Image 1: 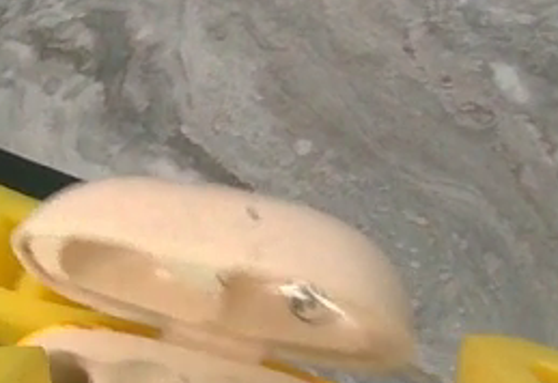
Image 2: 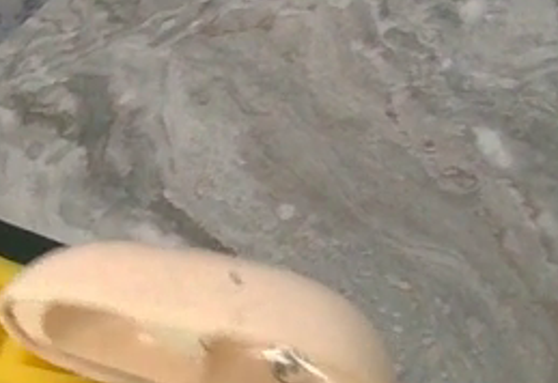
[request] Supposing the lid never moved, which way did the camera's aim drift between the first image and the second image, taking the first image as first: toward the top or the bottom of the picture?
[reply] The top.
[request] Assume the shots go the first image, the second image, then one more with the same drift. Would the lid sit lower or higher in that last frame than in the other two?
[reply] Lower.
